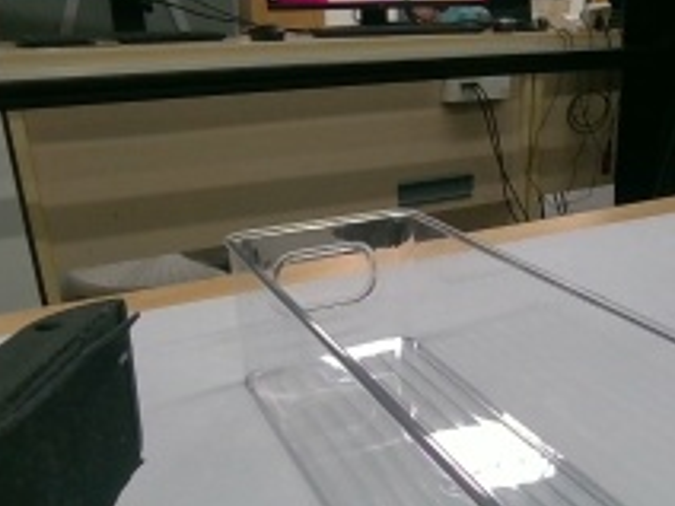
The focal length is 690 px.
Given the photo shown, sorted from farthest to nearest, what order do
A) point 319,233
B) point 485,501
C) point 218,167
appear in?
point 218,167 → point 319,233 → point 485,501

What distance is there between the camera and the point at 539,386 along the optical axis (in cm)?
29.6

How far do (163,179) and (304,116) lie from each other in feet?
1.071

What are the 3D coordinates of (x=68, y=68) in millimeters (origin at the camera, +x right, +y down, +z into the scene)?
(-495, -340, 1329)

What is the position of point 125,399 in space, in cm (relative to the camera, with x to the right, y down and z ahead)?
(-2.8, 1.9, 9.2)

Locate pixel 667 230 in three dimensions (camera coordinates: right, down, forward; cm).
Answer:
(26.6, -1.8, 54.0)

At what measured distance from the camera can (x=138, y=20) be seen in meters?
1.834

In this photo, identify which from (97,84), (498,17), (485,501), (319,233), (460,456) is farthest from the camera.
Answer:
(498,17)

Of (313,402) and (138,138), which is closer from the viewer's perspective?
(313,402)

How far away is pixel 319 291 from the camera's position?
32.9cm

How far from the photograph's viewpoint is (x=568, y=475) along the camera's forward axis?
0.257m

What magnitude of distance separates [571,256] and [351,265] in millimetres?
239

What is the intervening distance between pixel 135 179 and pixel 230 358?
113.6cm

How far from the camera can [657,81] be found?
149.5 centimetres

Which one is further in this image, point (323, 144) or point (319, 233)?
point (323, 144)

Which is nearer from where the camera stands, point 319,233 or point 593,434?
point 593,434

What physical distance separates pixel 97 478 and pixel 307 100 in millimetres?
1471

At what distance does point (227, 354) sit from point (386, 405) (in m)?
0.220

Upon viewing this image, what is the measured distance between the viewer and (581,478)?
0.835ft

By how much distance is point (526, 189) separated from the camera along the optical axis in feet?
5.940

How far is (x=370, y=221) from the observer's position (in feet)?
1.109

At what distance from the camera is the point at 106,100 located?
1.090 m

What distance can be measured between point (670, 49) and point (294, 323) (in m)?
1.482
